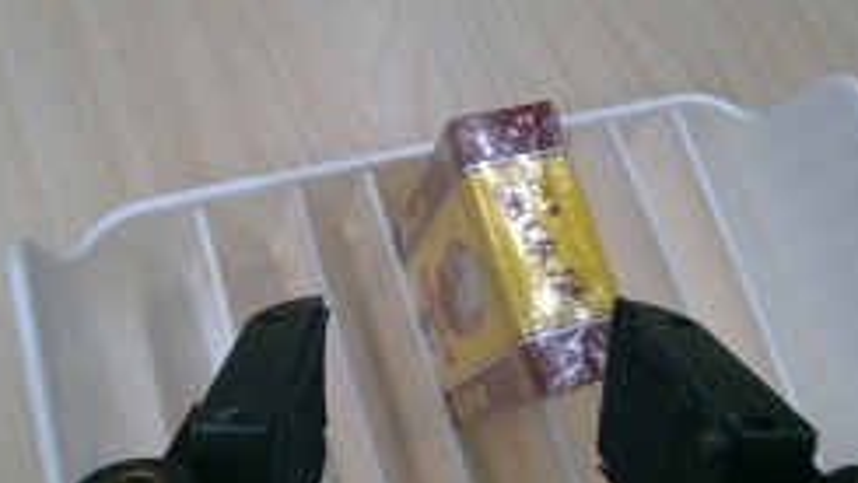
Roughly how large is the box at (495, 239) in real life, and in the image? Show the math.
Real size ~ 5.8 cm
Edge pixels: (454, 119), (548, 394)
Size in pixels = sqrt((548 - 454)**2 + (394 - 119)**2) = 291 px
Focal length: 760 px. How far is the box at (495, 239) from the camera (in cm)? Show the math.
Depth = focal length * real size / size in pixels = 760 * 5.8 / 291 = 15.1 cm
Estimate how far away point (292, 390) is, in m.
0.08
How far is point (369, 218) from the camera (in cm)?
22.6
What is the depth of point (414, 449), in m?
0.25
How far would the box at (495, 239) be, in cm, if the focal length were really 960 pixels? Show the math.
Depth = focal length * real size / size in pixels = 960 * 5.8 / 291 = 19.1 cm
